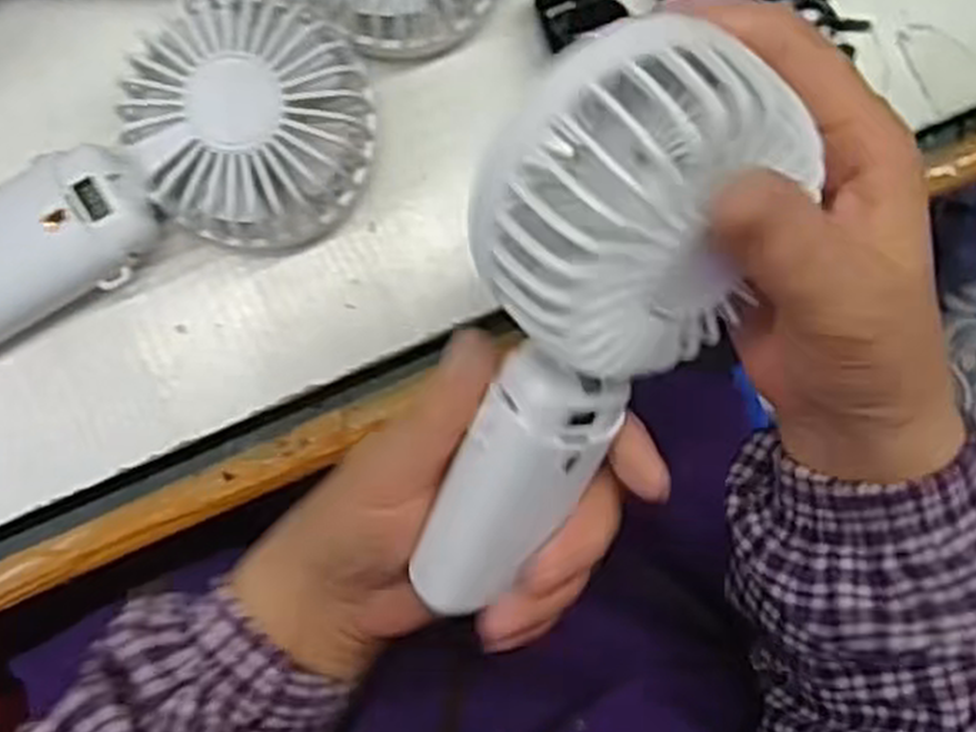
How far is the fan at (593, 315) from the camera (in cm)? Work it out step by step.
Edge pixels: (778, 75), (409, 583)
Physical span ≈ 16.9 cm
Apparent span = √((778 − 409)² + (583 − 75)²) = 628 px
Focal length ≈ 1000 px
Depth = focal length × physical span ÷ apparent span = 1000 × 16.9 ÷ 628 = 26.9 cm
